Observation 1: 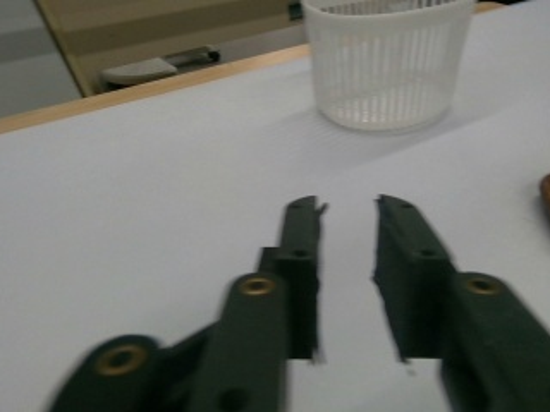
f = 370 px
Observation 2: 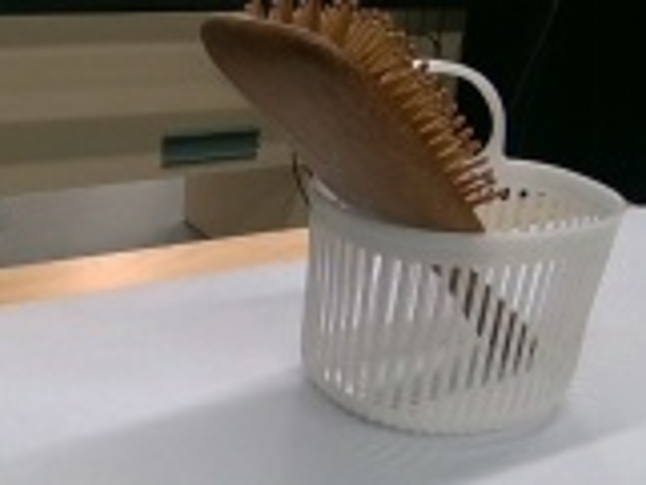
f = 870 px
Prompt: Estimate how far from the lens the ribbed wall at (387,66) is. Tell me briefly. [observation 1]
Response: Looks like 26.4 cm.

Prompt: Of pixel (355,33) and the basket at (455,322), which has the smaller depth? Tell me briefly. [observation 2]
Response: Pixel (355,33) is in front.

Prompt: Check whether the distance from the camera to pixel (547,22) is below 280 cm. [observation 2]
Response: Yes.

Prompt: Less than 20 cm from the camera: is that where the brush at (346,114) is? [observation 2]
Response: No.

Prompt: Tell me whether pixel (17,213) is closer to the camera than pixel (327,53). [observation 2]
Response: No.

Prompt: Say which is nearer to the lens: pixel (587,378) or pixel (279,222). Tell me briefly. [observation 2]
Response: Closer: pixel (587,378)

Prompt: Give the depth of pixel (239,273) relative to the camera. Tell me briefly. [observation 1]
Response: That's 21.5 cm.

